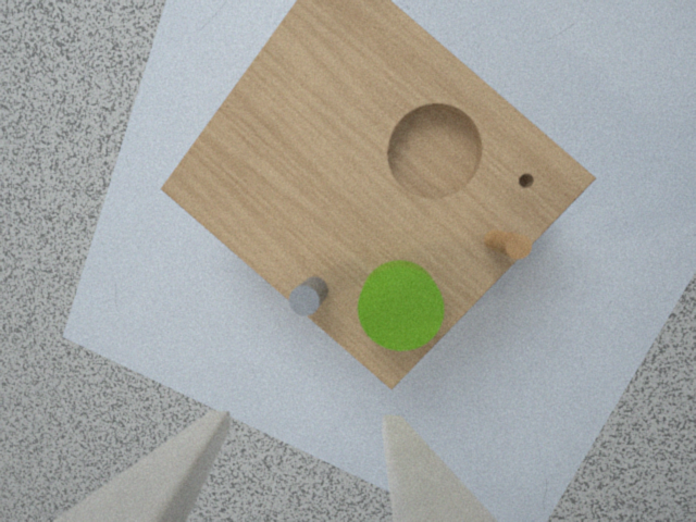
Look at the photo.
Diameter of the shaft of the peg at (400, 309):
28 mm
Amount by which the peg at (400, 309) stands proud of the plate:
18 mm
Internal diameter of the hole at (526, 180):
5 mm
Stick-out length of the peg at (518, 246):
27 mm
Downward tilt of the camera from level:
80°
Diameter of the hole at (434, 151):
33 mm
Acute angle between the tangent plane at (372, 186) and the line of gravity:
90°
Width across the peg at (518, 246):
7 mm
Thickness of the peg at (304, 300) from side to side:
10 mm
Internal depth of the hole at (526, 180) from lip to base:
6 mm
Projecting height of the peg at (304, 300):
18 mm
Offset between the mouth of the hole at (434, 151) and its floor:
9 mm
